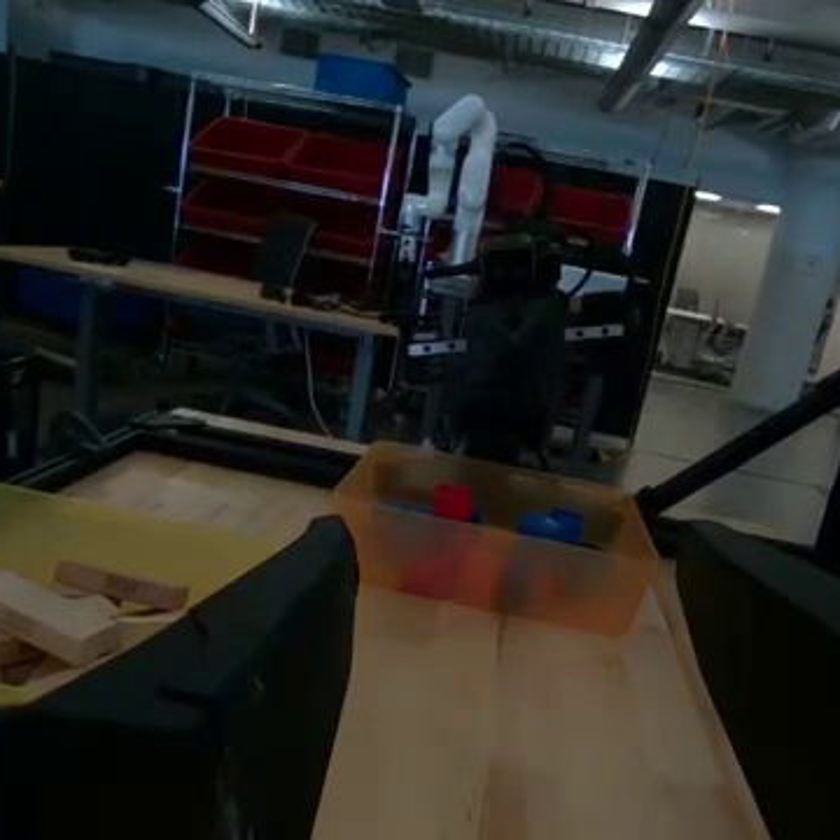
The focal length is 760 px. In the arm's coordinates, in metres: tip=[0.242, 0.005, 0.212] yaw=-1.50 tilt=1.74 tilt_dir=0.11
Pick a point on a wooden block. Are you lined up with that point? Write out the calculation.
Wooden block: at (61, 626)
Where the gripper would land if lowered straight down: below the image
Offset right in the image ≈ -0.173 m
Offset up in the image ≈ 0.230 m
Image right, in the arm's axes = (cos(yaw), sin(yaw)) = (cos(-1.50), sin(-1.50)) = (0.071, -0.997)
Image up, in the arm's axes = (-sin(yaw), cos(yaw)) = (0.997, 0.071)
Move = offset right × image right + offset up × image up = -0.173 × (0.071, -0.997) + 0.230 × (0.997, 0.071) = (0.217, 0.189) m
New position = tip + move = (0.242, 0.005) + (0.217, 0.189) = (0.459, 0.194) m
Distance to move = √(0.217² + 0.189²) = 0.288 m
Lined up (within 0.02 m)? 0.288 ≥ 0.02, so no
